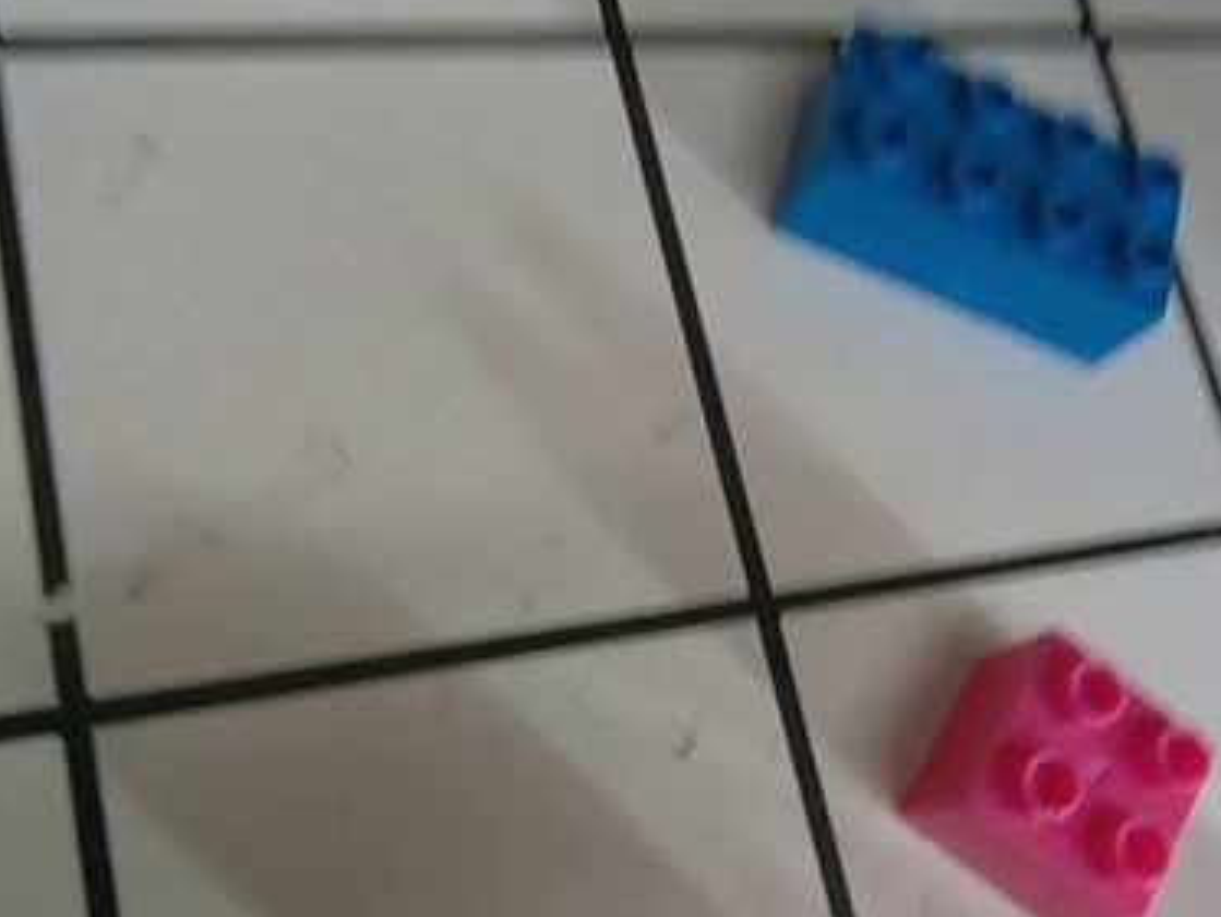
To be horizontally centred in the photo, the studs-up pink brick at (x=1058, y=777) would need to move left.
For horizontal centring in the image, the blue oblong brick at (x=980, y=191) has to move to the left.
Along the image's vertical axis, the studs-up pink brick at (x=1058, y=777) is displaced from the blue oblong brick at (x=980, y=191) in this direction: down.
